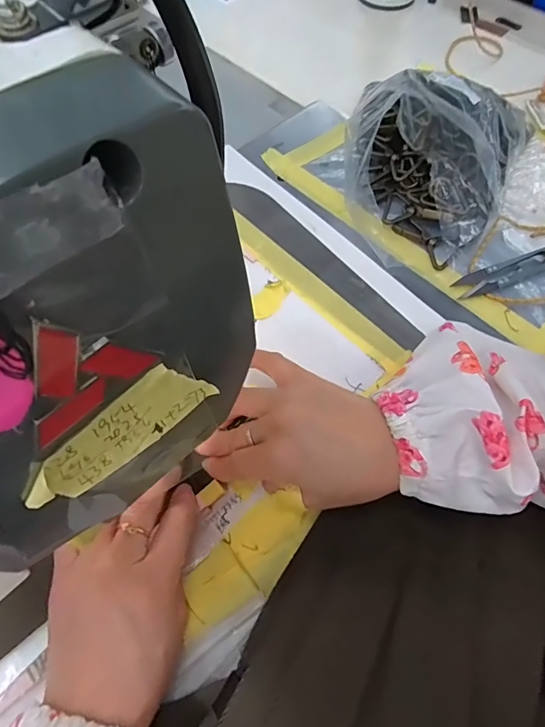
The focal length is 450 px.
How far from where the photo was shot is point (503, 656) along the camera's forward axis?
0.660 feet

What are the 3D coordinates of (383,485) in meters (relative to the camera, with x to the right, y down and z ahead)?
(0.059, 0.065, 0.241)

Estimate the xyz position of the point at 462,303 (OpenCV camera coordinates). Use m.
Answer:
(0.156, -0.049, 0.365)

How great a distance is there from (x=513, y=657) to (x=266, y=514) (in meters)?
0.15

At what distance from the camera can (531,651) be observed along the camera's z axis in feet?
0.67

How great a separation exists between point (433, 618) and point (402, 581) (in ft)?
0.07

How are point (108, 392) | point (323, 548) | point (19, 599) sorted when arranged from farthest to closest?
point (19, 599)
point (323, 548)
point (108, 392)

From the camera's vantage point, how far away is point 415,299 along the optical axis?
367 mm

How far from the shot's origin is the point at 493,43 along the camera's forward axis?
0.56 metres

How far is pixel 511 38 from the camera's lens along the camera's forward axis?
56.6 centimetres

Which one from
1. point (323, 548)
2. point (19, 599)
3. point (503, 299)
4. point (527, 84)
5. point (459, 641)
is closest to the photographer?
point (459, 641)

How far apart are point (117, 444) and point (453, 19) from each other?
76.0cm

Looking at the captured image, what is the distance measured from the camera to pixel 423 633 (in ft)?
0.69

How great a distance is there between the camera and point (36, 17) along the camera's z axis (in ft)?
0.32

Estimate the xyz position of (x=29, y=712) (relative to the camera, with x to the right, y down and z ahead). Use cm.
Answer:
(-11.3, 16.2, 21.5)

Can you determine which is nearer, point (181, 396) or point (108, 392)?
point (108, 392)

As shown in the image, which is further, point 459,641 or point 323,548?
point 323,548

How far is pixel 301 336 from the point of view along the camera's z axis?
35.7cm

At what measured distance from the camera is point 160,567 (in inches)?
9.23

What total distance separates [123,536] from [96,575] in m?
0.02

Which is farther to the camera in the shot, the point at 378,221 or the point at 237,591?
the point at 378,221

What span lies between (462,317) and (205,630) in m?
0.29

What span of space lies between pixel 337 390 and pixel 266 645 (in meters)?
0.14
